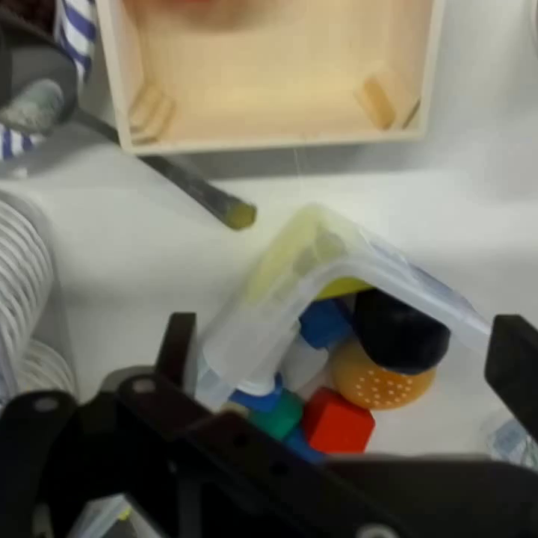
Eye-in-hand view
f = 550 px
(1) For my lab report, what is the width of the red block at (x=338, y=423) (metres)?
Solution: About 0.048 m.
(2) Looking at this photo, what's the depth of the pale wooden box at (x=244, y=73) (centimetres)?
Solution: About 27.5 cm.
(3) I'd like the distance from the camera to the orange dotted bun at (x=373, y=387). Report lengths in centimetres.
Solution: About 36.1 cm.
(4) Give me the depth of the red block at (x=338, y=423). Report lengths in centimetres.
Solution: About 37.7 cm.
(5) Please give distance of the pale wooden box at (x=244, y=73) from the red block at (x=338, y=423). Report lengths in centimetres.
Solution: About 23.7 cm.
